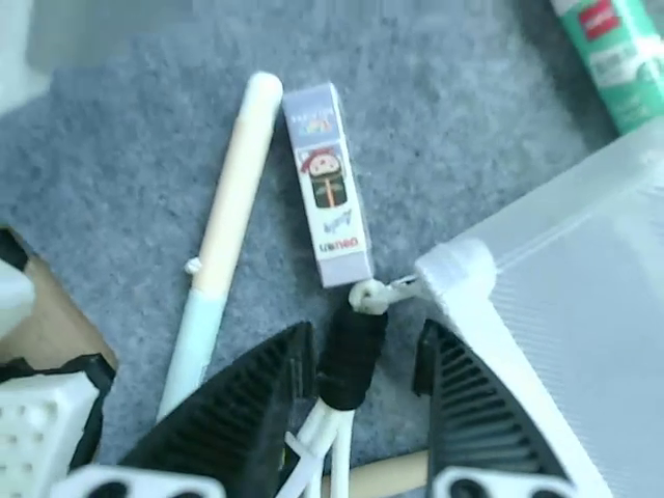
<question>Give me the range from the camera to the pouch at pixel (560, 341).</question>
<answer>The range from the camera to the pouch at pixel (560, 341) is 0.152m.</answer>
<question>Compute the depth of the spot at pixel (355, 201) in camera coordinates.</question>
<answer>Relative to the camera, the spot at pixel (355, 201) sits at a depth of 0.141m.</answer>
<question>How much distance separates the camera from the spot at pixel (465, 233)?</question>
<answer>The range from the camera to the spot at pixel (465, 233) is 0.154m.</answer>
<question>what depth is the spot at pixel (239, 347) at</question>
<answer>The distance between the lens and the spot at pixel (239, 347) is 0.159m.</answer>
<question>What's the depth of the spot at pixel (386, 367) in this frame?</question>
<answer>The camera is separated from the spot at pixel (386, 367) by 0.159m.</answer>
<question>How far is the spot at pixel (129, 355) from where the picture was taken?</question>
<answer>From the lens, the spot at pixel (129, 355) is about 0.161m away.</answer>
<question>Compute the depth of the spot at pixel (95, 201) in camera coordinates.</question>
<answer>The scene depth at the spot at pixel (95, 201) is 0.160m.</answer>
